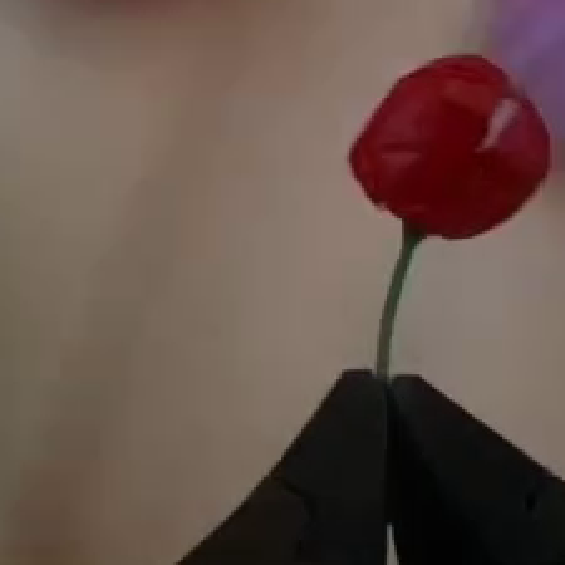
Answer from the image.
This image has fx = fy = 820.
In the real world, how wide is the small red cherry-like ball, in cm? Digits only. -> 2.3
